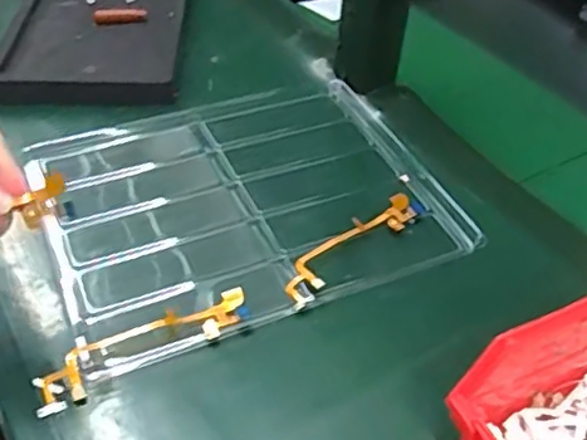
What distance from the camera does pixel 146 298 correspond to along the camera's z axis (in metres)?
0.439

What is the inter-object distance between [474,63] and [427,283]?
0.291 metres

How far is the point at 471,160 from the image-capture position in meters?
0.569

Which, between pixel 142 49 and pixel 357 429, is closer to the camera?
pixel 357 429

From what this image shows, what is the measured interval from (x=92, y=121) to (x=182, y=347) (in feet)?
0.784

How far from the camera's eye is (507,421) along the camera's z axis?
1.252ft

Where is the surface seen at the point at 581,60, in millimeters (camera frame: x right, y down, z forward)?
(330, -182, 791)

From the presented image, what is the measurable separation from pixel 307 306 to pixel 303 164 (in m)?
0.146

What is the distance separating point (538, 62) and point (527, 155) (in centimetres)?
25.9

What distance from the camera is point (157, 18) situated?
2.248ft

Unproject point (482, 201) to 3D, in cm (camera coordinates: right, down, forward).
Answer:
(14.5, -1.4, 53.4)

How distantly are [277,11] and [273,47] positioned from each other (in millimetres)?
92

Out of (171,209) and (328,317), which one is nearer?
(328,317)

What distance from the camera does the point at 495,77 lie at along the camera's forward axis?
653 mm

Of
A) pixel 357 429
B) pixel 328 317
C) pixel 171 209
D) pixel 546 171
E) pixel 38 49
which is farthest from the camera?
pixel 38 49

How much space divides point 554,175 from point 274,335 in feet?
0.939

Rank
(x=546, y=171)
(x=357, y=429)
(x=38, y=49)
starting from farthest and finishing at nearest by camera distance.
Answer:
(x=38, y=49)
(x=546, y=171)
(x=357, y=429)

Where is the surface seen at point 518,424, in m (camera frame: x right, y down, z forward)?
(0.123, 0.111, 0.381)

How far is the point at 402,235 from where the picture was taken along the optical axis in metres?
0.491

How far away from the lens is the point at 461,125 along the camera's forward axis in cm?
60.1

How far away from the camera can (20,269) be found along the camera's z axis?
1.486ft

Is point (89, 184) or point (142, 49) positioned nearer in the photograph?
point (89, 184)

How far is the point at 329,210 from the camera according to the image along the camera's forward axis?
505 millimetres
